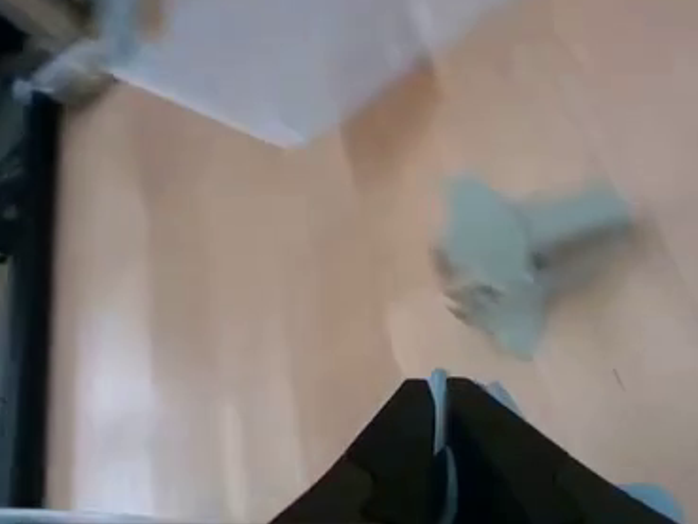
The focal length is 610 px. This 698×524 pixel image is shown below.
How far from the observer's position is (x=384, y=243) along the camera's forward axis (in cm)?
23.1

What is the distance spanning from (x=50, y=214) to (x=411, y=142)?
298 mm

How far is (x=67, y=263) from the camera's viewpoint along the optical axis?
39.9cm

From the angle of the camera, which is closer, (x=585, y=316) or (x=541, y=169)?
(x=585, y=316)

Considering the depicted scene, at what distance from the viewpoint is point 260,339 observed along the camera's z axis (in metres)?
0.26

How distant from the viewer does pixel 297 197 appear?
0.27 m

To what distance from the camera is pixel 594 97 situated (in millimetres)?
193

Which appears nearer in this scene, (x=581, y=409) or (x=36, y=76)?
(x=581, y=409)

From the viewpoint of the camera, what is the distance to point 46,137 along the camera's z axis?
460 mm

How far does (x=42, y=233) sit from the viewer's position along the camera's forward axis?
42.0 centimetres

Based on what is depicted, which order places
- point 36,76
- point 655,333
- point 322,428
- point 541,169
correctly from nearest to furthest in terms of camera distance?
1. point 655,333
2. point 541,169
3. point 322,428
4. point 36,76

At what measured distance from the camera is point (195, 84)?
0.24 m

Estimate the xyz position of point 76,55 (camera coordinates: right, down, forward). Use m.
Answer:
(-0.184, -0.139, 0.430)

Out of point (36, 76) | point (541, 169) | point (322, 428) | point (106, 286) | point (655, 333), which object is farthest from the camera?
point (36, 76)

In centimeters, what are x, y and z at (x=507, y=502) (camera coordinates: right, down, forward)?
(1.7, 2.6, 6.3)

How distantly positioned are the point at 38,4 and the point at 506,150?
0.36 m

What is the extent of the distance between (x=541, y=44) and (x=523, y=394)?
0.12 metres

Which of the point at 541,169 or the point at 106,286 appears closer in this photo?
the point at 541,169

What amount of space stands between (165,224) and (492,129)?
0.19m

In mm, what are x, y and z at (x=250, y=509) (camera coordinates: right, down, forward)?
(-38, 96, 234)

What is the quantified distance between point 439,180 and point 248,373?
0.368ft

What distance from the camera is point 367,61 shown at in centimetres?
24.5

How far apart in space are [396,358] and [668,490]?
0.09 m
